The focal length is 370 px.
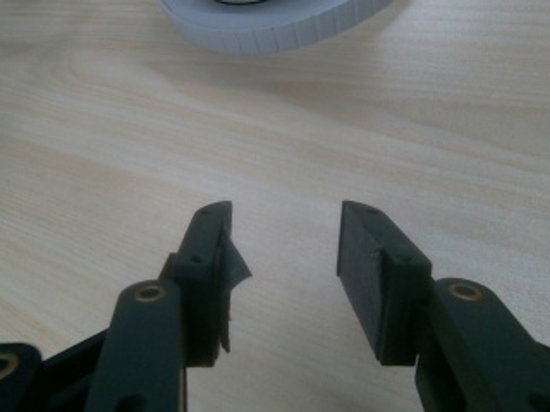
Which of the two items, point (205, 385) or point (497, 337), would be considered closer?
point (497, 337)

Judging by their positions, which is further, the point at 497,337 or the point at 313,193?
the point at 313,193

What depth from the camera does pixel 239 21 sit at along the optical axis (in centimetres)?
19.4

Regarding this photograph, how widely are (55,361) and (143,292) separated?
1.8cm

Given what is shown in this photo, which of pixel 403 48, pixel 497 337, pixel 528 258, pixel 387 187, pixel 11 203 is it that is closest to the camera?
pixel 497 337

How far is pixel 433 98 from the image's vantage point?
0.162m

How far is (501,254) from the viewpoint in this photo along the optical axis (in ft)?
0.428

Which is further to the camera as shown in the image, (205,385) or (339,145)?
(339,145)

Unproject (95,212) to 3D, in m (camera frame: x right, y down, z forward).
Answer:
(-0.091, 0.003, 0.183)

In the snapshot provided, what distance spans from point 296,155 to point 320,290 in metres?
0.061

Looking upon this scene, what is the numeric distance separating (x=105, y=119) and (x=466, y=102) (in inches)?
7.24

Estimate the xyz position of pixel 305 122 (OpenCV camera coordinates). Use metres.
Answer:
(0.013, -0.038, 0.173)

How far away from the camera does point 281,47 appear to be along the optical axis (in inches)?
7.59

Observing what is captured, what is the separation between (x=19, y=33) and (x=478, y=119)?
1.054 feet

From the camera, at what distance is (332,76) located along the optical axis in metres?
0.180

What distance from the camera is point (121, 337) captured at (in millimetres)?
57

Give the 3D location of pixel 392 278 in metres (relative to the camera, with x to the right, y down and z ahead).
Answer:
(0.023, 0.014, 0.074)

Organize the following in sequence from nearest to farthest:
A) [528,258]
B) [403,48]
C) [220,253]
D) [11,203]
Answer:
[220,253]
[528,258]
[403,48]
[11,203]

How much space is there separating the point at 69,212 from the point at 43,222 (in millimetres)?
16

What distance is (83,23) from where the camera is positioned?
257 mm

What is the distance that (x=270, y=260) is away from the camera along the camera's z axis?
150 millimetres

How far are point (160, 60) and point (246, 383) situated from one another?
0.182 m

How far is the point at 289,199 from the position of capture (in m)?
0.159
